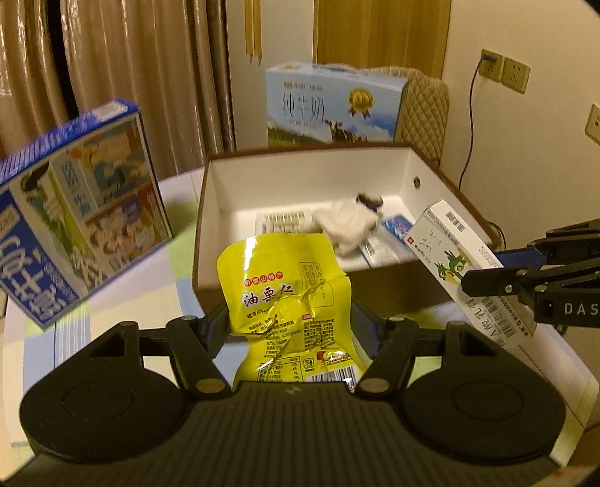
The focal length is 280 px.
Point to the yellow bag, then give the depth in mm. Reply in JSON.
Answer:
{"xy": [289, 300], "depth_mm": 138}

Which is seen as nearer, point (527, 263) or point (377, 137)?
point (527, 263)

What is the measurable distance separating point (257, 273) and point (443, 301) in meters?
0.309

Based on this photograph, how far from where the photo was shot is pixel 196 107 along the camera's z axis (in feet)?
3.925

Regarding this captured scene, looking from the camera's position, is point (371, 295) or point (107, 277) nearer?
point (371, 295)

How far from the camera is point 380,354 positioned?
75mm

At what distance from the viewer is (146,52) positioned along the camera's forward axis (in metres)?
0.958

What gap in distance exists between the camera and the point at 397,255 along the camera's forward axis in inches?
15.23

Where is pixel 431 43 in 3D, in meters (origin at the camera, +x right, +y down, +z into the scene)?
(0.427, -0.603, 0.635)

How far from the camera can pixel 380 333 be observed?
0.336 ft

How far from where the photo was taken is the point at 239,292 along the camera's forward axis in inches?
5.32

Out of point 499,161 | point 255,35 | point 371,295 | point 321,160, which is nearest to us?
point 371,295

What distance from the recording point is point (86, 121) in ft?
0.831

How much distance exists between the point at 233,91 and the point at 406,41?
0.861m

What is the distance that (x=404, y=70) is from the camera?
0.627 metres

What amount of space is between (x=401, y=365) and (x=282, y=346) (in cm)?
7.5

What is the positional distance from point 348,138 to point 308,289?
1.457 feet

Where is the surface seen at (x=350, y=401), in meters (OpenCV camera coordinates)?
(0.013, 0.037, 0.055)
